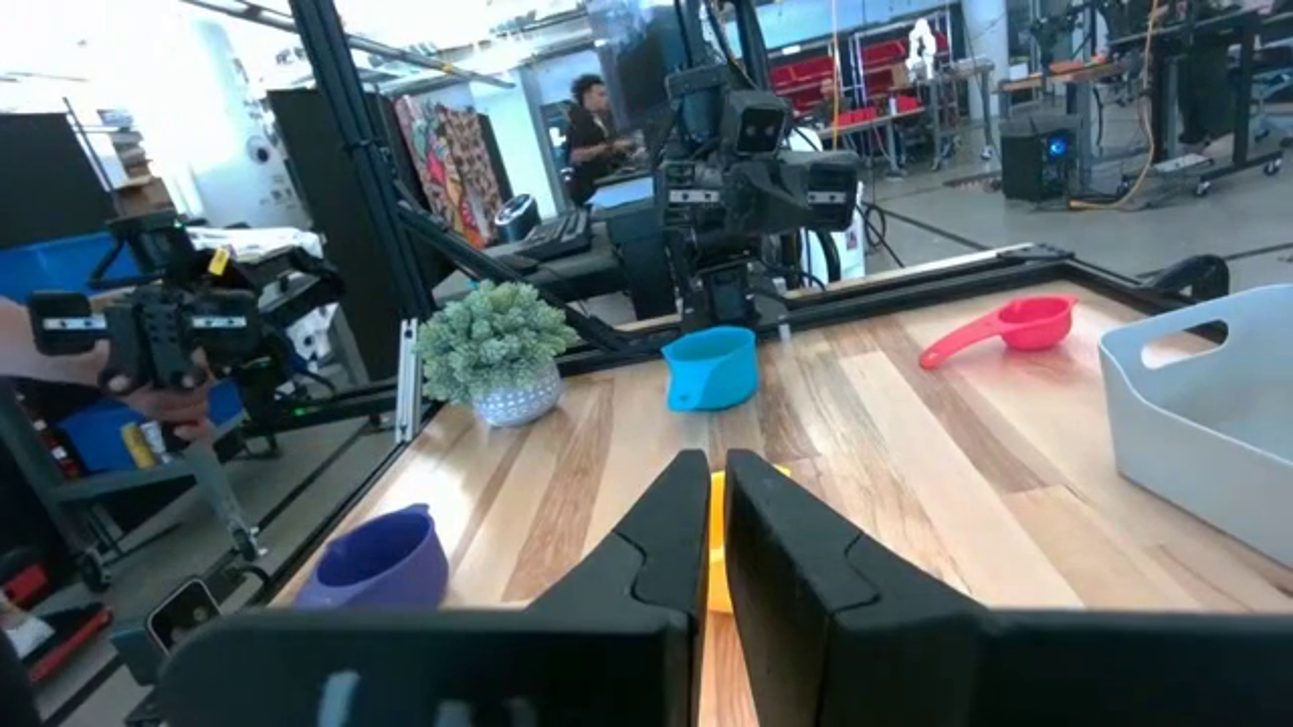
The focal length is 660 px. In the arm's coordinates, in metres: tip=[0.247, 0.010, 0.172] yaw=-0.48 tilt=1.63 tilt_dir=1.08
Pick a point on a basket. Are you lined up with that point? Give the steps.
Basket: pixel (1168, 437)
Where the gripper would land if lowered vertically: below the image
Offset right in the image ≈ 0.231 m
Offset up in the image ≈ 0.213 m
Image right, in the arm's axes = (cos(yaw), sin(yaw)) = (cos(-0.48), sin(-0.48)) = (0.887, -0.462)
Image up, in the arm's axes = (-sin(yaw), cos(yaw)) = (0.462, 0.887)
Move = offset right × image right + offset up × image up = 0.231 × (0.887, -0.462) + 0.213 × (0.462, 0.887) = (0.303, 0.082) m
Target = tip + move = (0.247, 0.010) + (0.303, 0.082) = (0.550, 0.092) m
Distance to move = √(0.303² + 0.082²) = 0.314 m
Lined up (within 0.02 m)? 0.314 ≥ 0.02, so no
